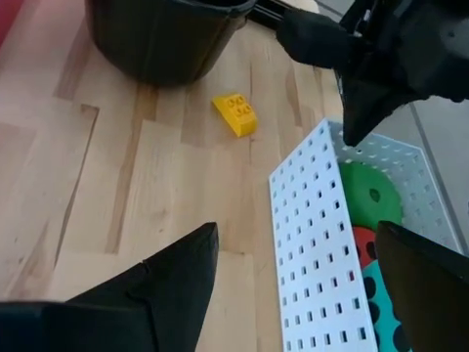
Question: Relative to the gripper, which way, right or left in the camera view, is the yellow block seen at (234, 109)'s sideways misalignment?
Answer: left

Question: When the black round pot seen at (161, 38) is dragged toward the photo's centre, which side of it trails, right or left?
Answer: left

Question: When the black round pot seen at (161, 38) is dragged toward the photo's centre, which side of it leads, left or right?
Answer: right

